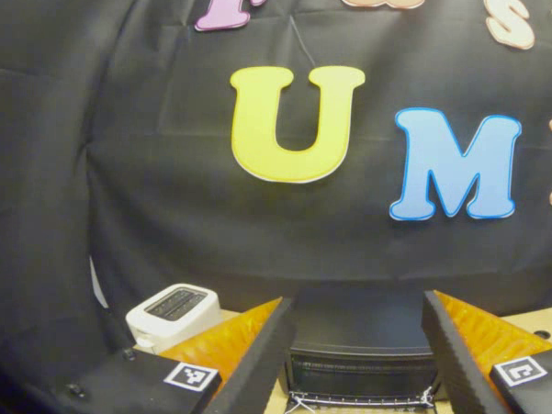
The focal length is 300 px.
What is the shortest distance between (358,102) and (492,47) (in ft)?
1.46

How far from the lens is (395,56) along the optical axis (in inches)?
24.10

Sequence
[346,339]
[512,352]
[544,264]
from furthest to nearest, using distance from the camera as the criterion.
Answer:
[544,264]
[346,339]
[512,352]

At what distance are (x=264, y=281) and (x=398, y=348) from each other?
0.47m

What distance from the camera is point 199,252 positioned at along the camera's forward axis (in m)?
0.83

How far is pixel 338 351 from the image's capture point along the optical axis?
1.334 ft

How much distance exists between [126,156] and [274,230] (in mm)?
527

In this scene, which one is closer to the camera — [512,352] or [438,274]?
[512,352]

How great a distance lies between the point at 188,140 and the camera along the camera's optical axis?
0.78 metres

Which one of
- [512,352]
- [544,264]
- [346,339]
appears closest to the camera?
[512,352]

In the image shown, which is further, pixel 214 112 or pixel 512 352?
pixel 214 112

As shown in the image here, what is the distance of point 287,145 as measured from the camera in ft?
2.41

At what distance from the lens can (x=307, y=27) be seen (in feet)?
2.15

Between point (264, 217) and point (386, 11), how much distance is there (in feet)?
2.36

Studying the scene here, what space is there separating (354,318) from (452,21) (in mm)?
878

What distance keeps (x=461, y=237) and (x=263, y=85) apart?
2.283ft

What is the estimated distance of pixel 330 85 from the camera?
26.11 inches

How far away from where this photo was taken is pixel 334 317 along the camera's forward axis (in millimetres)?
515

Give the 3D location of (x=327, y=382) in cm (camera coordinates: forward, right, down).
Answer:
(49.2, 7.3, 40.7)

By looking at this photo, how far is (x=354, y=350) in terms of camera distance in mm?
405

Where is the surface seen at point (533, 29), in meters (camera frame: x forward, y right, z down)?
(0.458, 0.733, -0.593)

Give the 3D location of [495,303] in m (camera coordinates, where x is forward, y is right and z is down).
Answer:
(0.652, 0.616, 0.360)
